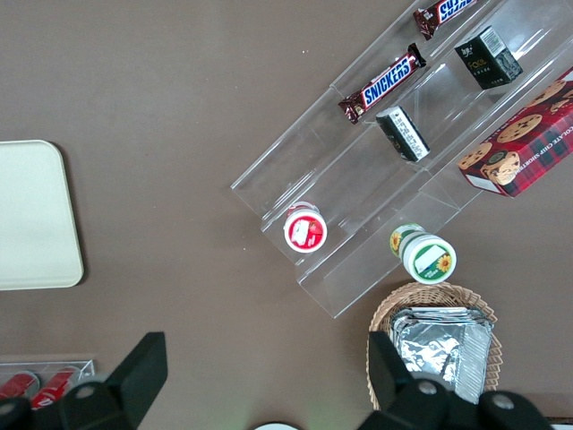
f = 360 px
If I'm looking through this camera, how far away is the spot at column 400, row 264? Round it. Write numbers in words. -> Fifty-nine centimetres.
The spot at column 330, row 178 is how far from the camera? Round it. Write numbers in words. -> Fifty-nine centimetres.
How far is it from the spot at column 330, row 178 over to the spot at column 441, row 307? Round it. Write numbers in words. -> Twenty-eight centimetres.
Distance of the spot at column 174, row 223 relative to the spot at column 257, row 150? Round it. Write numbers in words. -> Nineteen centimetres.
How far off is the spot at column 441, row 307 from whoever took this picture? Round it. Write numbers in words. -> Fifty-eight centimetres.
